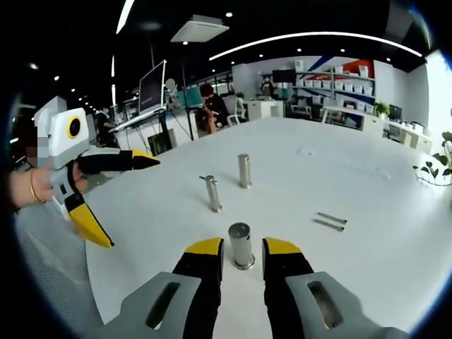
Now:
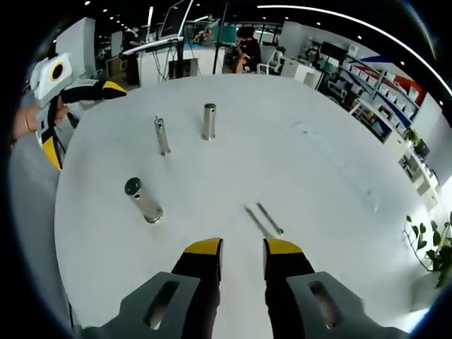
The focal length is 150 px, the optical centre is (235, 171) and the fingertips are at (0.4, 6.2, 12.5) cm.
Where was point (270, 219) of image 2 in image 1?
[334, 218]
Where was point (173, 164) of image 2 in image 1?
[231, 215]
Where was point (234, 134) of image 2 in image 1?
[264, 176]
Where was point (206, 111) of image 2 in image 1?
[241, 161]
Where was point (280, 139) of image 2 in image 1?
[298, 166]
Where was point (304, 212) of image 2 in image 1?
[349, 203]
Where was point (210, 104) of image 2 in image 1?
[243, 155]
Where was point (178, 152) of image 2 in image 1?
[229, 205]
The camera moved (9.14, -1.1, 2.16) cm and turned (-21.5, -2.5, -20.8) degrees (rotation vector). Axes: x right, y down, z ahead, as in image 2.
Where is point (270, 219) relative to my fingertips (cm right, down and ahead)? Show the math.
Match in image 1: (334, 218)
Lens distortion: too large to triangulate
Depth by eye ≈ 18.0 cm
Right of the camera ≈ 4.4 cm
Down from the camera ≈ 6.1 cm
From the fingertips = (right, down, depth) - fingertips = (4.4, 6.1, 18.0) - (0.4, 6.2, 12.5) = (4.0, -0.1, 5.5) cm
Between the fingers? no
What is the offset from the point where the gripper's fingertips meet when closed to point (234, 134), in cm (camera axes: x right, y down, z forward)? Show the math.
Match in image 1: (264, 176)
Lens distortion: small
Corrected for the turn = (264, 176) rotated by (21.5, 2.5, 20.8) degrees = (279, 131)
Shift in x = 279 - 234 = 45 px
Pixels from centre = 279 - 235 = 44 px
Depth = (focal length · move right - pixels from centre · move ahead) / shift = (150 · 9.14 - 44 · 2.16) / 45 = (1371 - 95.04) / 45 = 1275.96 / 45 = 28.4 cm
Right of the camera ≈ -0.4 cm
Down from the camera ≈ -7.3 cm
From the fingertips = (right, down, depth) - fingertips = (-0.4, -7.3, 28.4) - (0.4, 6.2, 12.5) = (-0.8, -13.5, 15.9) cm
Between the fingers? no
